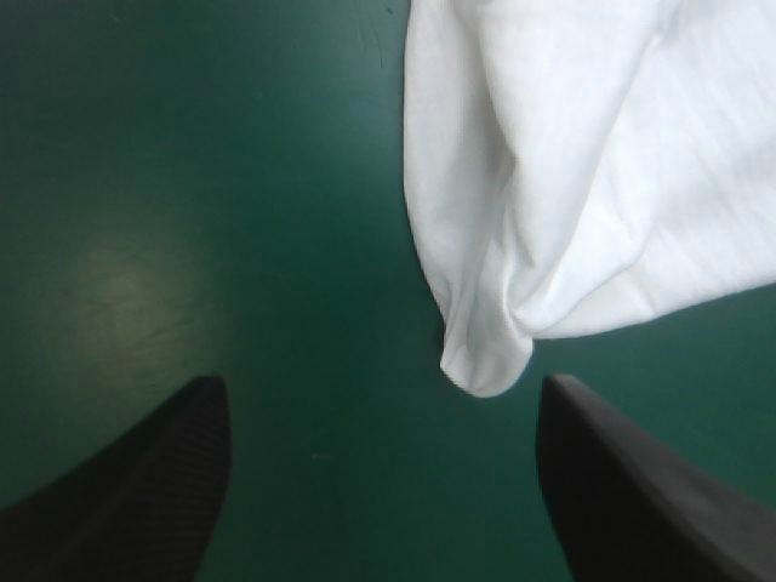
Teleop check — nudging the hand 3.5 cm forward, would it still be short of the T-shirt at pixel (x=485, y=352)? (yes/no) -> Yes
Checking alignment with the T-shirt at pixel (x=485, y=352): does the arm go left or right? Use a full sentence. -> To bring the tool in line with the T-shirt at pixel (x=485, y=352), nudge it right.
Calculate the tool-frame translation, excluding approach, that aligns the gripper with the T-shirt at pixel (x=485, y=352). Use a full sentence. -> The sideways and vertical offset from the gripper's axis to the T-shirt at pixel (x=485, y=352) is 3.4 cm to the right and 3.0 cm down.
